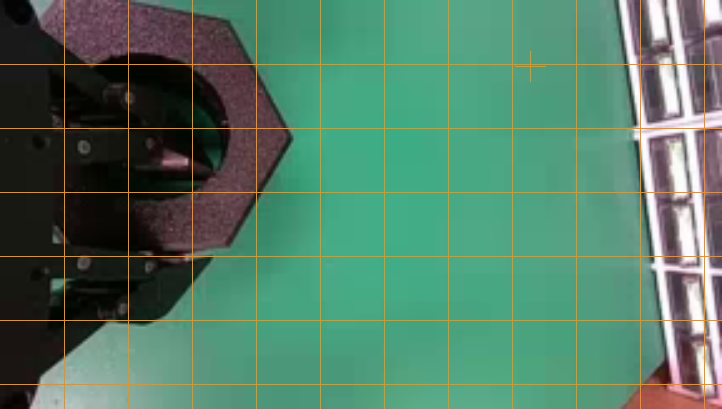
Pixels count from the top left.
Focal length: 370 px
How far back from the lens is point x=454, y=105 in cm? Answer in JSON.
{"value_cm": 28.6}
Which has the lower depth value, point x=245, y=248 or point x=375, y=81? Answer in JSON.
{"value": "point x=245, y=248"}
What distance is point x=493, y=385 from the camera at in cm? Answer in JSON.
{"value_cm": 29.8}
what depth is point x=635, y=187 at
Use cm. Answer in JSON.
{"value_cm": 44.4}
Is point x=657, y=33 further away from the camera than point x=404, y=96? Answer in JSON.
{"value": true}
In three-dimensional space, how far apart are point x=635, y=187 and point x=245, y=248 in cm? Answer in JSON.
{"value_cm": 46.7}
